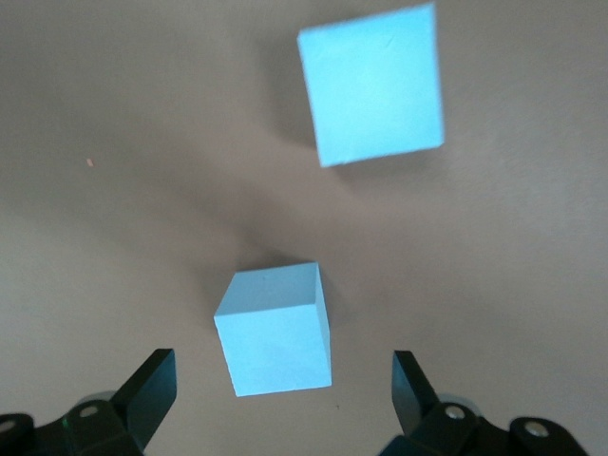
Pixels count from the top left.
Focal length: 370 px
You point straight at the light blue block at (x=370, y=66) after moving 3.9cm to the right and 13.6cm up.
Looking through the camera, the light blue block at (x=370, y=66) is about 16.6cm away.
